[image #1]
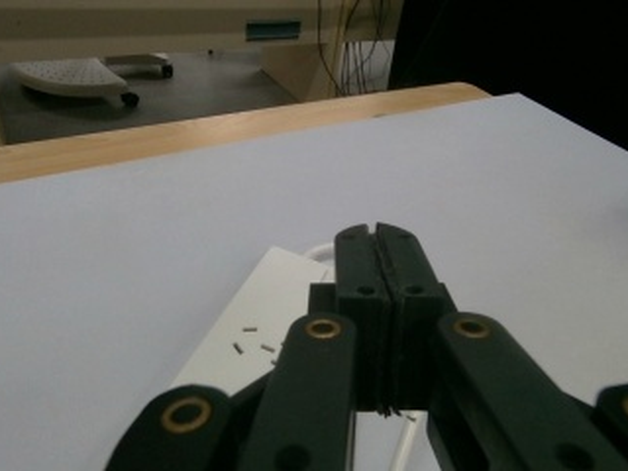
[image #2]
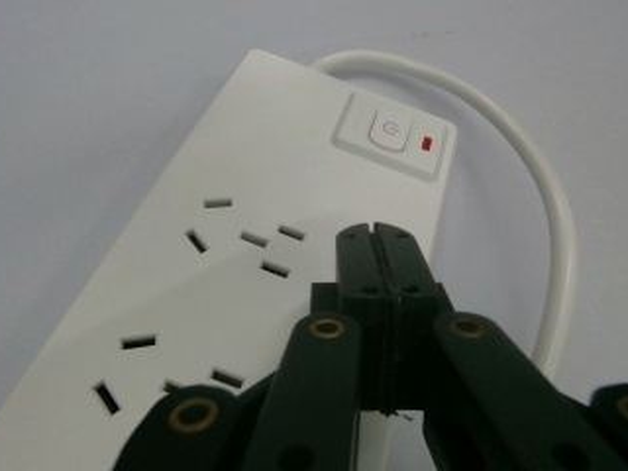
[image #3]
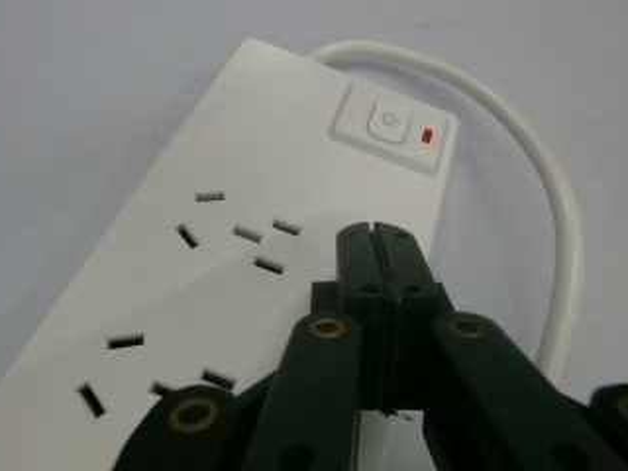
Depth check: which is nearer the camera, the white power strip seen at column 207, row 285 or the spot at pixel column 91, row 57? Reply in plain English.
The white power strip seen at column 207, row 285 is closer to the camera.
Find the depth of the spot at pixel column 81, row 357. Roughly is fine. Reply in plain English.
Estimated at 97 millimetres.
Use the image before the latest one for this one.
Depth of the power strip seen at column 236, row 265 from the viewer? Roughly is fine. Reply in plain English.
Somewhere near 118 millimetres.
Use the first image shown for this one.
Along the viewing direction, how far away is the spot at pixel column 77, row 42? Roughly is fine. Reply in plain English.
Estimated at 1197 millimetres.
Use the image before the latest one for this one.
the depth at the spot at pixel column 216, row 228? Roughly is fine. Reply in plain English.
Somewhere near 122 millimetres.
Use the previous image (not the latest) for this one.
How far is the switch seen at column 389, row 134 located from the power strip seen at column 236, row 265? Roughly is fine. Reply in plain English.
I get 71 millimetres.
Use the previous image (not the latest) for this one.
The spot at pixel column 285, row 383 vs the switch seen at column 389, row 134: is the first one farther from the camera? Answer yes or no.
No
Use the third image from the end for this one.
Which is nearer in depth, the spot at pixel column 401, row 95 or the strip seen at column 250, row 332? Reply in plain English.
I'd say the strip seen at column 250, row 332.
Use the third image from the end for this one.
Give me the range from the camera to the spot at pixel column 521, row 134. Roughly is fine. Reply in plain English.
Approximately 542 millimetres.
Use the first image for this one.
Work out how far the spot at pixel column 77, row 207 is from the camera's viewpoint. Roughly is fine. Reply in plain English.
The depth is 333 millimetres.
